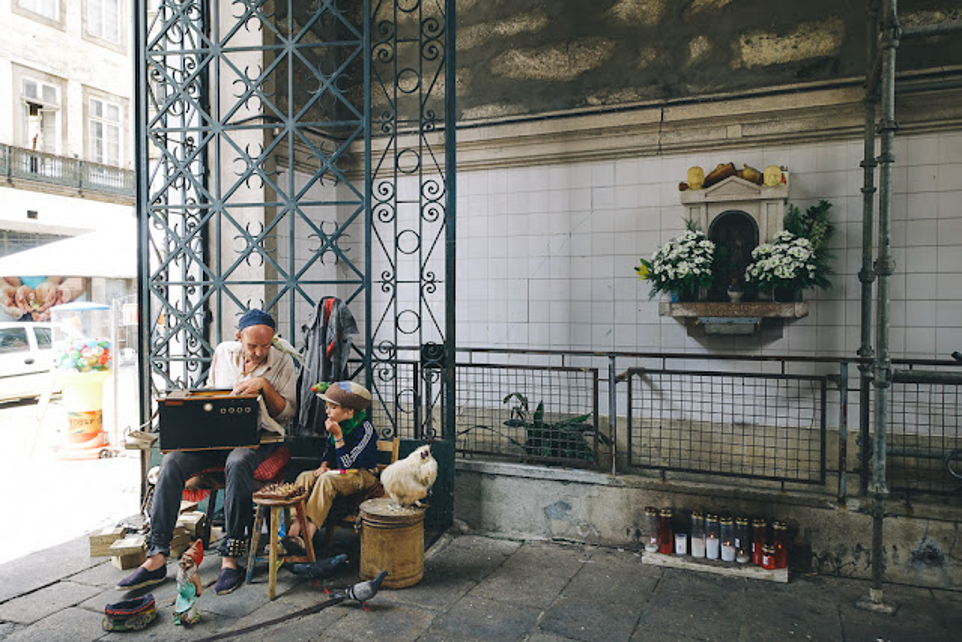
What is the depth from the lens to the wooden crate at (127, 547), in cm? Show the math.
Edge pixels: (109, 547), (145, 542)
Real size across the line of sight ≈ 23.8 cm
Size in the image = √((145 - 109)² + (547 - 542)²) = 36 px
Focal length ≈ 660 px
Distance = focal length × real size / size in the image = 660 × 23.8 / 36 = 436.3 cm
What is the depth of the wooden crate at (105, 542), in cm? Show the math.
Edge pixels: (88, 536), (124, 536)
Real size across the line of sight ≈ 23.5 cm
Size in the image = 124 - 88 = 36 px
Distance = focal length × real size / size in the image = 660 × 23.5 / 36 = 430.8 cm
